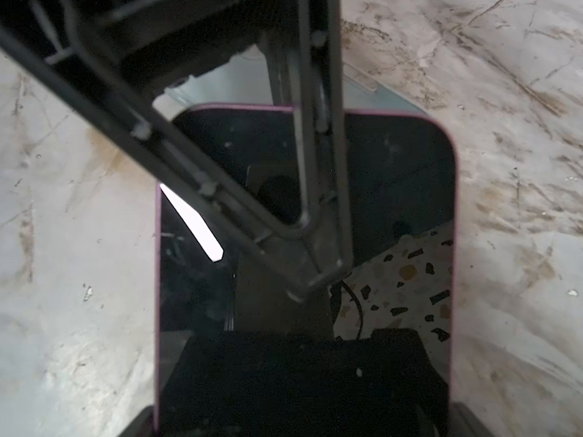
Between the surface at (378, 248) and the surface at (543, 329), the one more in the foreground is the surface at (378, 248).
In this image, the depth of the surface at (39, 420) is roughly 13 cm.
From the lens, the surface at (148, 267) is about 16 cm away.
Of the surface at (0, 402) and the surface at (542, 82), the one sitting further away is the surface at (542, 82).
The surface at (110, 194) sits 18 cm from the camera.
